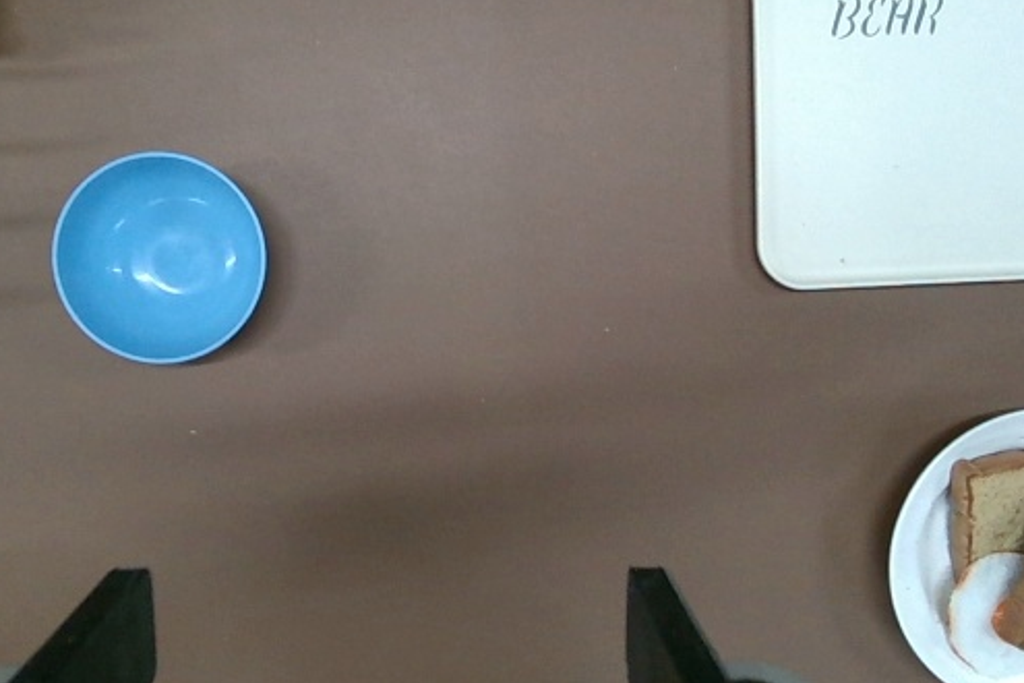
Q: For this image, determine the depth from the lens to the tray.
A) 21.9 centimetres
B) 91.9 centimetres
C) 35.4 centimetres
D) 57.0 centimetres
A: D
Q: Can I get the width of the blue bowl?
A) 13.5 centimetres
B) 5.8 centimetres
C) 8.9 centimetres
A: A
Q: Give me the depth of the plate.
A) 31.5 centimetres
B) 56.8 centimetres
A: B
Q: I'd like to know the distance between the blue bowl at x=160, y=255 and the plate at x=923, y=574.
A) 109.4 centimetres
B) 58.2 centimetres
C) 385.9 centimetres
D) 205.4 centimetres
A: B
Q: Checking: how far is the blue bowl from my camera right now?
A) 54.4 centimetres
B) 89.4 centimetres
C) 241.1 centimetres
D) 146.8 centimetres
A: A
